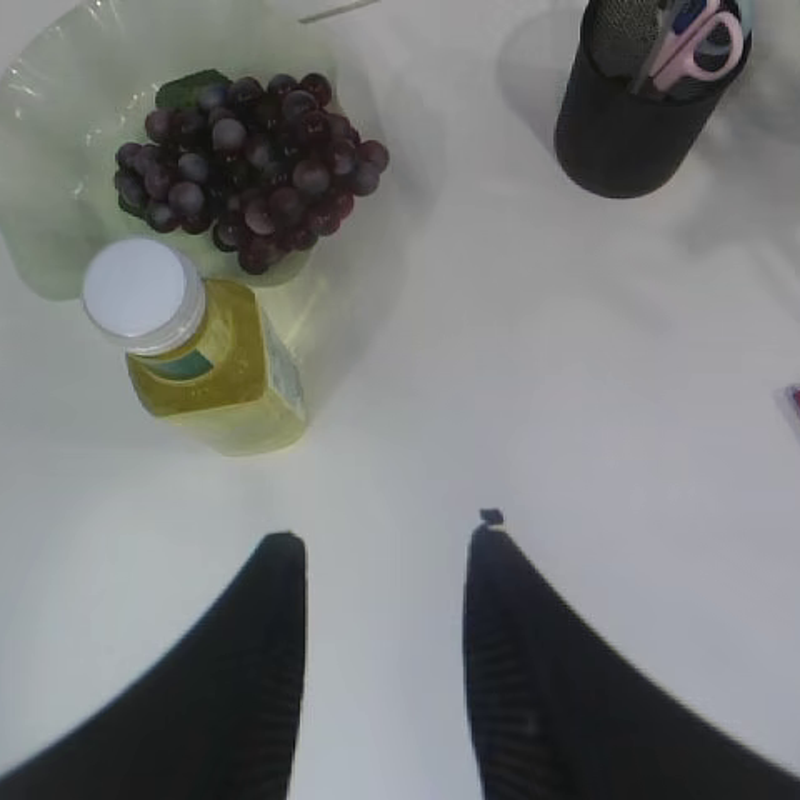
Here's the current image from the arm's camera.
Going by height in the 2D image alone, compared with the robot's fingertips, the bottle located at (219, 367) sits higher.
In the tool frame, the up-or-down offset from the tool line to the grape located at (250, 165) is 0.8 in up.
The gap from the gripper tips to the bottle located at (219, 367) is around 9.3 in.
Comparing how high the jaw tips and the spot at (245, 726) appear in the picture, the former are higher.
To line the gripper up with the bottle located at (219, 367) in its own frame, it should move 2.7 in left and 1.8 in down.
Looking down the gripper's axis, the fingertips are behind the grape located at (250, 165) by 14.2 in.
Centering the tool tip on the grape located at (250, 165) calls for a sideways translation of 2.8 in left.
